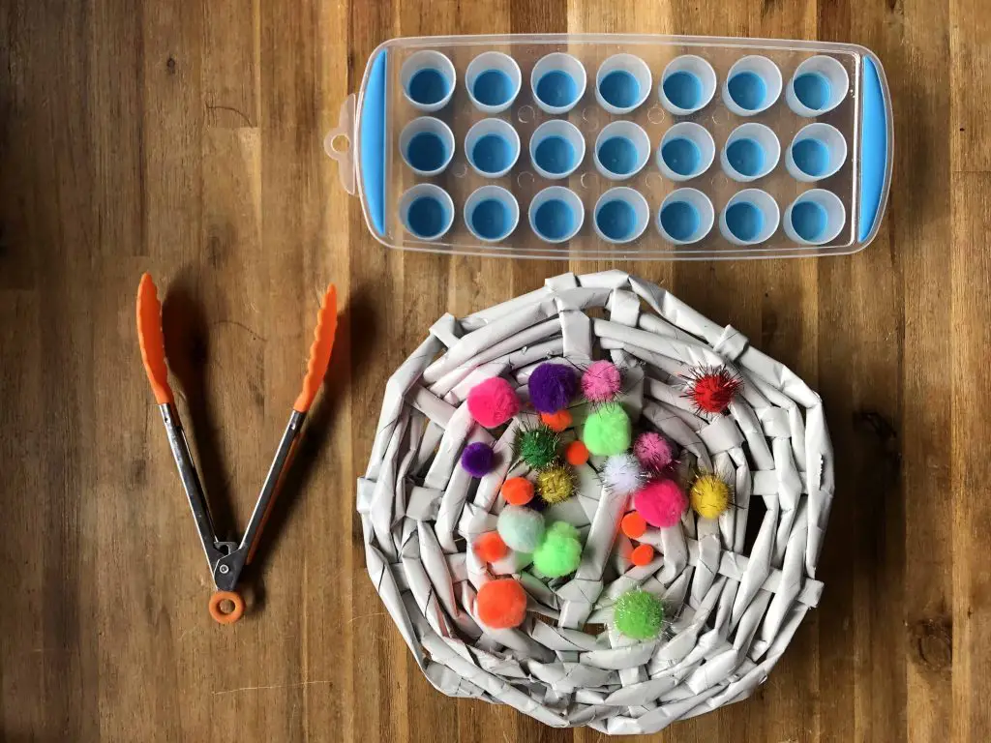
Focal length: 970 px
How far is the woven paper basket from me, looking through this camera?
Somewhere near 47.0 centimetres.
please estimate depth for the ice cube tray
I'd estimate 50.6 centimetres.
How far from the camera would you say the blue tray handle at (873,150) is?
Close to 49.5 centimetres.
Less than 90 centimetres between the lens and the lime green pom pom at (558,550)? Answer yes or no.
yes
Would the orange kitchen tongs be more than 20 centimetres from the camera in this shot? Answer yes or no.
yes
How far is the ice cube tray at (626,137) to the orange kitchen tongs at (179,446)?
Close to 27.9 centimetres.
